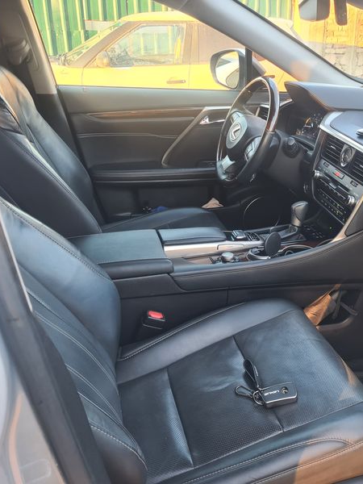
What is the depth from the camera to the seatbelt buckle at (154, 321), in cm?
110.9
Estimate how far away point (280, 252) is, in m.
1.270
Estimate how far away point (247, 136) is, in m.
1.517
